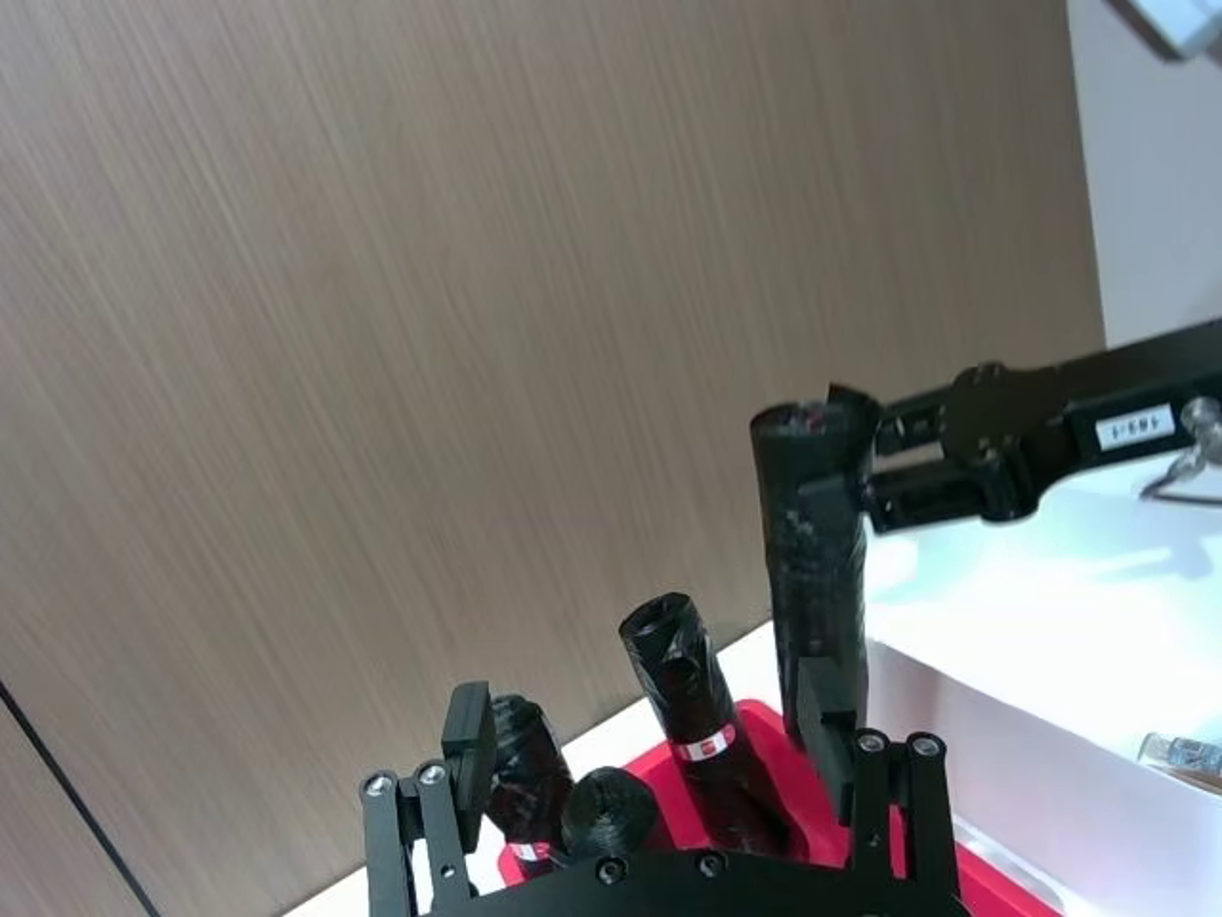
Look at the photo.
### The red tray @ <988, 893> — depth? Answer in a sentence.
It's roughly 30.6 cm from the lens.

